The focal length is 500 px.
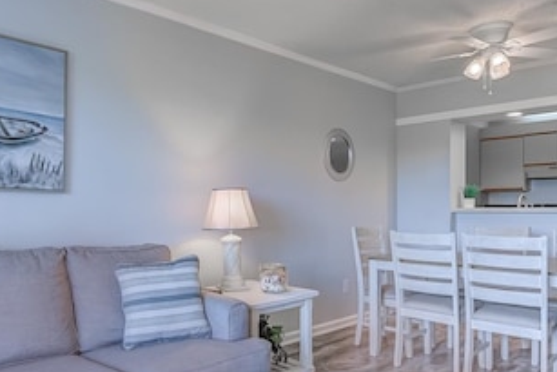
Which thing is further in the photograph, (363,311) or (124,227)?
(363,311)

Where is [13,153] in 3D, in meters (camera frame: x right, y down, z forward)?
(-1.32, -0.16, 2.32)

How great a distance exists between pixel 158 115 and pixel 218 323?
1346 millimetres

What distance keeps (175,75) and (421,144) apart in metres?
2.84

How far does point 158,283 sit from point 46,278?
1.68 feet

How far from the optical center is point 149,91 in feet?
9.73

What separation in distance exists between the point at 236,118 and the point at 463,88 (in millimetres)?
2416

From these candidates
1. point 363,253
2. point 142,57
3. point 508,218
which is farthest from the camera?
point 508,218

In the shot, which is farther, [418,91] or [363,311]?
[418,91]

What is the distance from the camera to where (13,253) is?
210 cm

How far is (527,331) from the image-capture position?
9.56 feet

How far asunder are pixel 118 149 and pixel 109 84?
373mm

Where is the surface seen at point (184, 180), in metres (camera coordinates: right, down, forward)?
(-0.62, -0.03, 3.15)

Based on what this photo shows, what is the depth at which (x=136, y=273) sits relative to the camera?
2.30 metres

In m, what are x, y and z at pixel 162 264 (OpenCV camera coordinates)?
(-0.60, 0.40, 2.47)

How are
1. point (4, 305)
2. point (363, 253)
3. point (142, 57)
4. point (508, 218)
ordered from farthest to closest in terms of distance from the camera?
1. point (508, 218)
2. point (363, 253)
3. point (142, 57)
4. point (4, 305)

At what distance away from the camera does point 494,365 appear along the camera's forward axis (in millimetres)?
3493

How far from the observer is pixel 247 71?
11.9ft

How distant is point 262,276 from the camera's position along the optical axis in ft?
10.0

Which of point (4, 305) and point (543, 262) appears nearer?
point (4, 305)

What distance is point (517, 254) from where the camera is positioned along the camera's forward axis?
2.97 m

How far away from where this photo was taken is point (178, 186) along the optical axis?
311 cm

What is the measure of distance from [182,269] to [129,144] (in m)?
0.89
